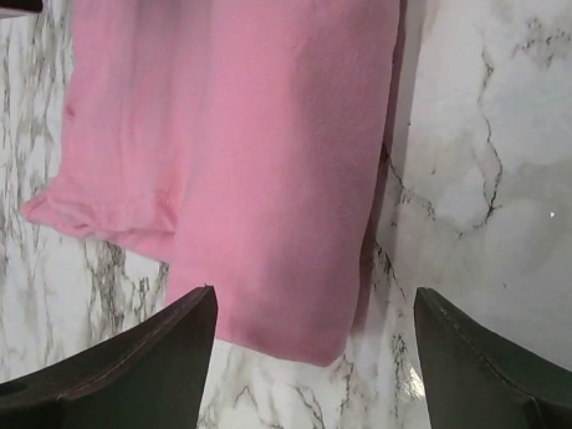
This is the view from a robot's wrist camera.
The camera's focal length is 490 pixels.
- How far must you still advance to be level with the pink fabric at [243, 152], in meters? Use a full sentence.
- For the fingertips to be even with the pink fabric at [243, 152], the arm must advance 0.045 m.
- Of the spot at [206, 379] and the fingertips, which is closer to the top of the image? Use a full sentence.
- The fingertips are nearer the top of the image than the spot at [206, 379].
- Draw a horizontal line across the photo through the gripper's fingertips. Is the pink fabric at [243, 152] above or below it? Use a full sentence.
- The pink fabric at [243, 152] appears above the gripper's fingertips in the photo.
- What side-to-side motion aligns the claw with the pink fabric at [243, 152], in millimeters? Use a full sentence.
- To be in line with the pink fabric at [243, 152], the fingertips should slide 25 mm to the left.
